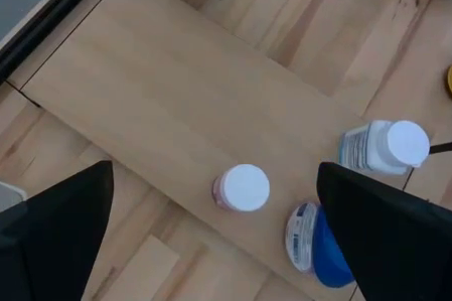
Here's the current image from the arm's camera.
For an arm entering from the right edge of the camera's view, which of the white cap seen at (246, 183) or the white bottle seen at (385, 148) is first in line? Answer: the white bottle
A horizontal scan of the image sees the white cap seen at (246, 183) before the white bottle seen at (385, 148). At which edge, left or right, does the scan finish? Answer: right
